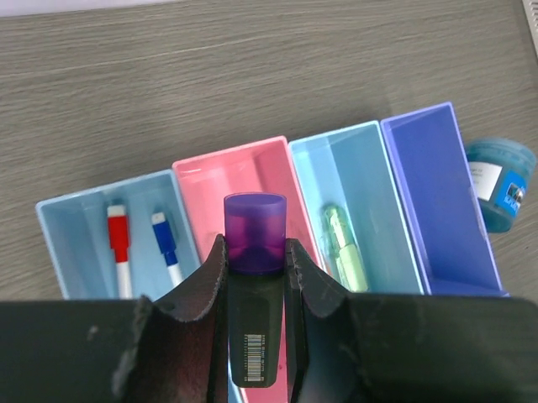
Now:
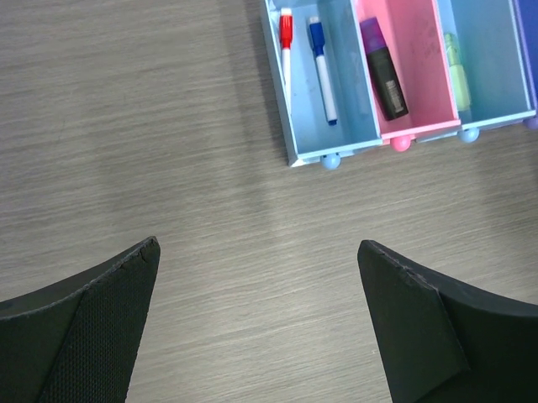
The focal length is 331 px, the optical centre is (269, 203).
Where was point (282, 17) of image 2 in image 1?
[109, 219]
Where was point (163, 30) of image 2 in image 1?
out of view
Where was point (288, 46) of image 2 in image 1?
[125, 258]
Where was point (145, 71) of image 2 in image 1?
out of view
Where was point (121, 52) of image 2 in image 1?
out of view
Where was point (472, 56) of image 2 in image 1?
[365, 235]
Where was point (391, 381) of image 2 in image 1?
on the gripper
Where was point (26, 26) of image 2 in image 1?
out of view
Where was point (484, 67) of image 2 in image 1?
[378, 254]
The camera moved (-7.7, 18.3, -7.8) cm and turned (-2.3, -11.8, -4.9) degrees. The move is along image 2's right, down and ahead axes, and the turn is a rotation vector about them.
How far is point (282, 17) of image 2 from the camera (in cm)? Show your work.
Same point in image 1: (109, 219)
Lens distortion: small
Corrected for the turn = (109, 219) rotated by (2.3, 11.8, 4.9) degrees = (186, 195)
Parallax in y = 195 - 17 = 178 px
Pixels from centre = 195 - 203 = -8 px
Depth = (focal length * move down - pixels from centre * move ahead) / parallax = (331 * 18.3 - (-8) * (-7.8)) / 178 = (6057.3 - 62.4) / 178 = 5994.9 / 178 = 33.7 cm
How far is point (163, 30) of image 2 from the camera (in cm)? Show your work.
Same point in image 1: out of view, so can't triangulate
Depth ~ 33.5 cm
